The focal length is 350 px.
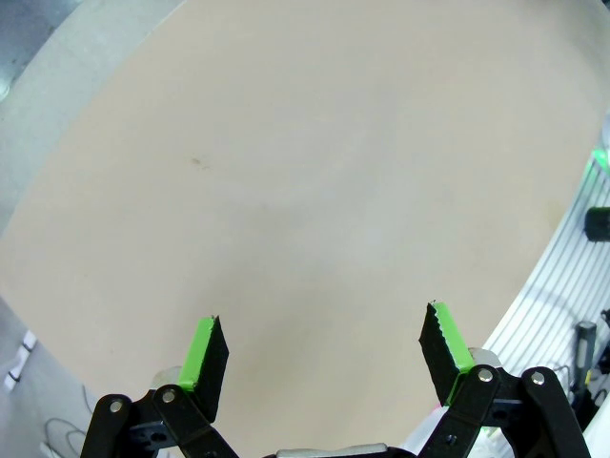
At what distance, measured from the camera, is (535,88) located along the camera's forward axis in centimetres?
41.8

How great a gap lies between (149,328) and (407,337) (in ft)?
1.02

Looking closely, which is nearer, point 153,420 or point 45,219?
point 153,420

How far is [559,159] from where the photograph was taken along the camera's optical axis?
423 mm

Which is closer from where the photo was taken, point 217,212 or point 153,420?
point 153,420

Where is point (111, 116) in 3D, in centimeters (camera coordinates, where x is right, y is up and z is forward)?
(-23.7, 14.3, 36.1)

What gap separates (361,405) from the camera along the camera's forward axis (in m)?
0.40

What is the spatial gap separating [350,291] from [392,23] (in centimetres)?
35.4

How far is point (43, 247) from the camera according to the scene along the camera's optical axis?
35.5 centimetres

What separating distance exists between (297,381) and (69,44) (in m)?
1.61

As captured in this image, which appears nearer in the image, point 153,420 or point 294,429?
point 153,420

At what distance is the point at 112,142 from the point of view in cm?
36.2

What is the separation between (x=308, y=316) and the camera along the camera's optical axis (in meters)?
0.39

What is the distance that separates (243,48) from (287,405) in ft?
1.44

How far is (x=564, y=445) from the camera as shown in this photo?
5.9 centimetres

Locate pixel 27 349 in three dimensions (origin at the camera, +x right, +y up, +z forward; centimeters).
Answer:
(-127.0, -52.9, 115.0)

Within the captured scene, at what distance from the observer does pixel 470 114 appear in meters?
0.41

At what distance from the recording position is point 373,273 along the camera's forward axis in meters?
0.39

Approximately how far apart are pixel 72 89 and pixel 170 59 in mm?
1135

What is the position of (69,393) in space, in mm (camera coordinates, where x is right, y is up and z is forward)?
(-1057, -715, 1176)

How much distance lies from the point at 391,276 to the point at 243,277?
0.560ft
